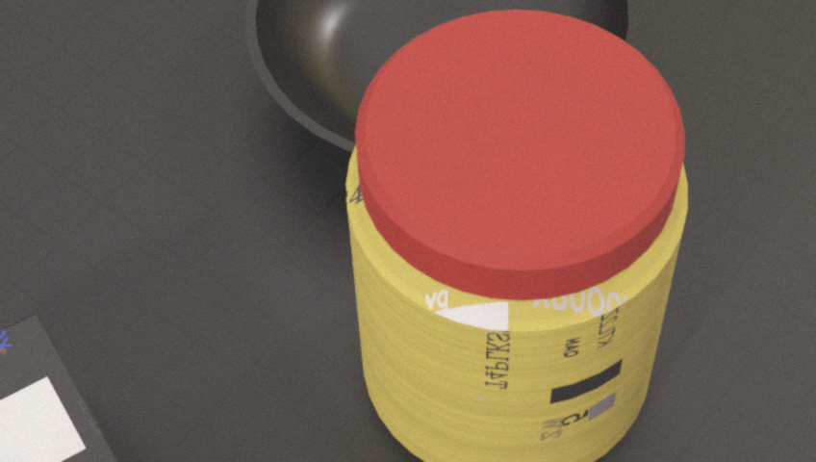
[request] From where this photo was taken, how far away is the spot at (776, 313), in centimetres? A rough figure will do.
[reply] 39 centimeters
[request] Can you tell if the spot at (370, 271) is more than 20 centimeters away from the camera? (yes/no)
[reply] yes
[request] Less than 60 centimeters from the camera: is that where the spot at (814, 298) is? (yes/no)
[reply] yes
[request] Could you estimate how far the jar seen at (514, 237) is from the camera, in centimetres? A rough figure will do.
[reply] 29 centimeters
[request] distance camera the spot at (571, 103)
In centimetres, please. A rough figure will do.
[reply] 31 centimeters
